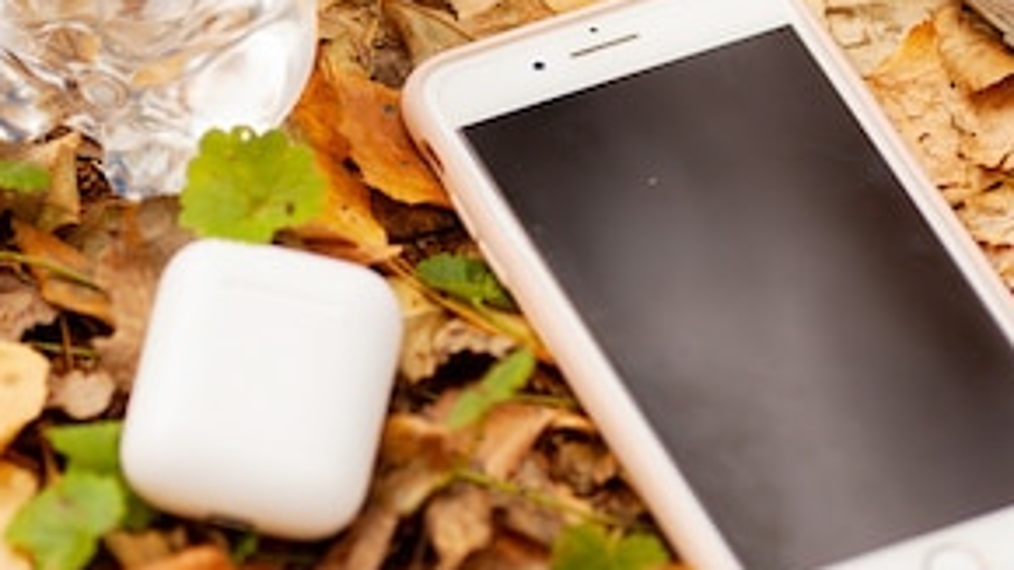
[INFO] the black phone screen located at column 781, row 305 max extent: 9.9 centimetres.
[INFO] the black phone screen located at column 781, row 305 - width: 5.8 centimetres.
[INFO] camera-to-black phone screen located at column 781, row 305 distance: 55.5 centimetres.
